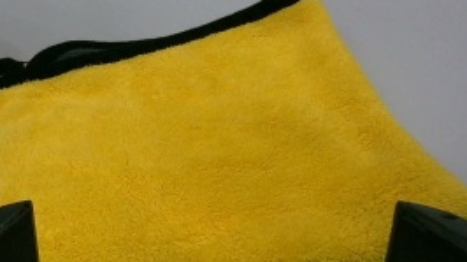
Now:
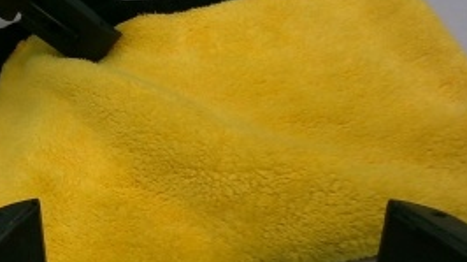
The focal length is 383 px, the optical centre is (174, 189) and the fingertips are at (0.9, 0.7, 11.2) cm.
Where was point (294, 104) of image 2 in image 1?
[223, 149]
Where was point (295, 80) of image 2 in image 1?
[227, 126]
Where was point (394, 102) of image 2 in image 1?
[314, 150]
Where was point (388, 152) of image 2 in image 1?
[303, 198]
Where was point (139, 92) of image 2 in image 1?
[84, 137]
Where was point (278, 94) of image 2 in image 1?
[210, 139]
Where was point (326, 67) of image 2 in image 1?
[256, 115]
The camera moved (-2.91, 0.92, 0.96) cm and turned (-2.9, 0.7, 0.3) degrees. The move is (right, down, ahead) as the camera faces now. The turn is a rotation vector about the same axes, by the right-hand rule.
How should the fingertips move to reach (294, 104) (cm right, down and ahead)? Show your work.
In image 1: (223, 149)
Lens distortion: small
Corrected for the turn = (223, 149) rotated by (2.9, -0.7, -0.3) degrees = (218, 129)
Parallax in x = 218 - 294 = -76 px
Pixels from centre = 218 - 174 = 44 px
Depth = (focal length × move right - pixels from centre × move ahead) / parallax = (383 × (-2.91) - 44 × 0.96) / (-76) = (-1114.53 - 42.24) / (-76) = -1156.77 / (-76) = 15.2 cm
Right of the camera = (x - centre x) × depth / focal length = (294 - 174) × 15.2 / 383 = 4.8 cm
Down from the camera = (y - centre y) × depth / focal length = (104 - 189) × 15.2 / 383 = -3.4 cm
Offset = (right, down, depth) - fingertips = (4.8, -3.4, 15.2) - (0.9, 0.7, 11.2) = (3.9, -4.1, 4.0) cm
Between the fingers? no
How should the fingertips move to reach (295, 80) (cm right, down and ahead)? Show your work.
In image 1: (227, 126)
Lens distortion: small
Corrected for the turn = (227, 126) rotated by (2.9, -0.7, -0.3) degrees = (222, 106)
Parallax in x = 222 - 295 = -73 px
Pixels from centre = 222 - 174 = 48 px
Depth = (focal length × move right - pixels from centre × move ahead) / parallax = (383 × (-2.91) - 48 × 0.96) / (-73) = (-1114.53 - 46.08) / (-73) = -1160.61 / (-73) = 15.9 cm
Right of the camera = (x - centre x) × depth / focal length = (295 - 174) × 15.9 / 383 = 5.0 cm
Down from the camera = (y - centre y) × depth / focal length = (80 - 189) × 15.9 / 383 = -4.5 cm
Offset = (right, down, depth) - fingertips = (5.0, -4.5, 15.9) - (0.9, 0.7, 11.2) = (4.1, -5.2, 4.7) cm
Between the fingers? no
